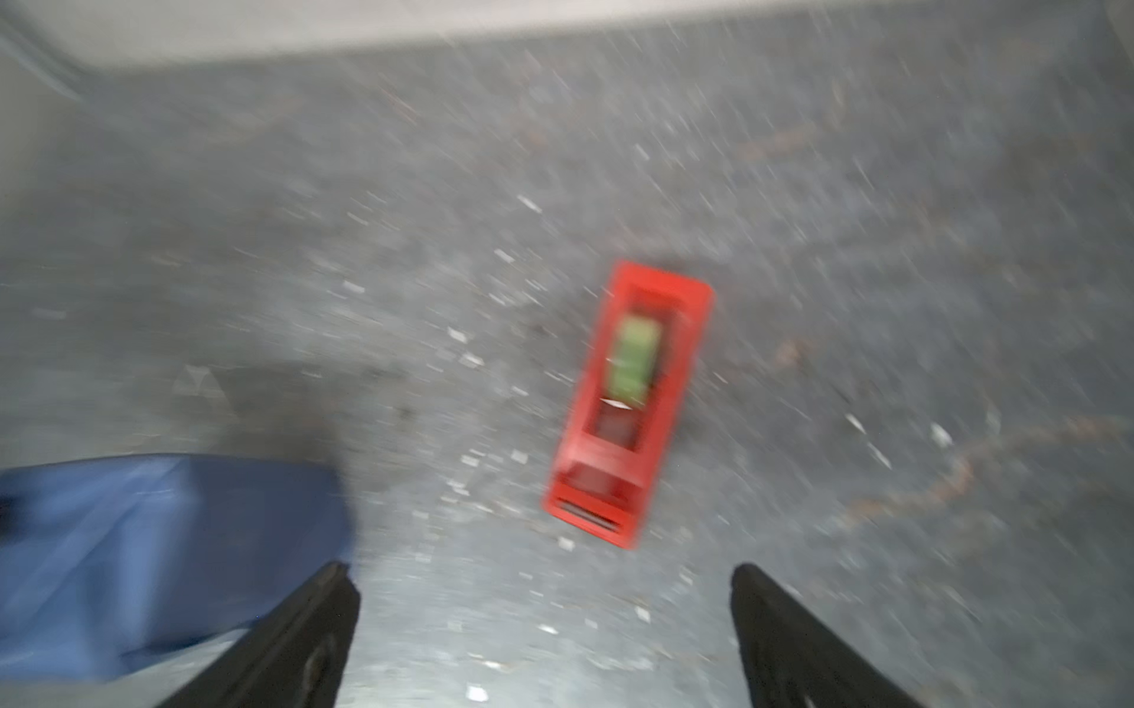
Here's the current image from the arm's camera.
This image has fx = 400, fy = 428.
To pick up the red tape dispenser located at (655,305), how wide is it across?
Approximately 5.9 centimeters
How far is the red tape dispenser located at (655,305) from where the picture was taken?
Approximately 24.8 centimeters
How long is the red tape dispenser located at (655,305)?
Approximately 15.3 centimeters
